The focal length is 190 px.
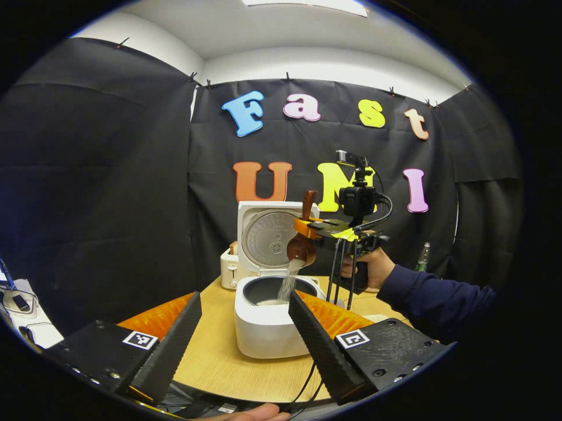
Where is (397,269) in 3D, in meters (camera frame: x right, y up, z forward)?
(0.218, -0.118, 0.277)

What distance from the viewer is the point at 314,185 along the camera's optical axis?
99.0 cm

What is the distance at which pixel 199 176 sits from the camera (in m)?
0.946

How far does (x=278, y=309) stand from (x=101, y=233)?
0.728m

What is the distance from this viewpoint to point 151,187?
70.8cm

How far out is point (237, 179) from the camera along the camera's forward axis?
976 millimetres

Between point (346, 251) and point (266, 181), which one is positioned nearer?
point (346, 251)

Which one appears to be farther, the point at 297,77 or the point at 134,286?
the point at 297,77

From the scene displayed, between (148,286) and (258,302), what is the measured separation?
24.43 inches

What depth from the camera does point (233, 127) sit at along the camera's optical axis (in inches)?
38.28

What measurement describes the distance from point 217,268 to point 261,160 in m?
0.743

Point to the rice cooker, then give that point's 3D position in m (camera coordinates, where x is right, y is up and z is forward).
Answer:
(268, 316), at (-0.014, -0.209, 0.277)

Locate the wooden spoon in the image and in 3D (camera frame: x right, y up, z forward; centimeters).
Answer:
(302,245), at (4.7, -8.4, 38.4)

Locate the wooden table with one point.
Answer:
[222, 362]

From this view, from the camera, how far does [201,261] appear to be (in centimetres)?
97.4

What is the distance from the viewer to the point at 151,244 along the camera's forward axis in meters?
0.712

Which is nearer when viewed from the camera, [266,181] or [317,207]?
[317,207]

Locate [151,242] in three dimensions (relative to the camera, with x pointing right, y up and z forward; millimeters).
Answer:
(-602, -171, 709)

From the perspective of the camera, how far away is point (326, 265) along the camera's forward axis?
0.968 metres

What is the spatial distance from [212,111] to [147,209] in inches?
30.42
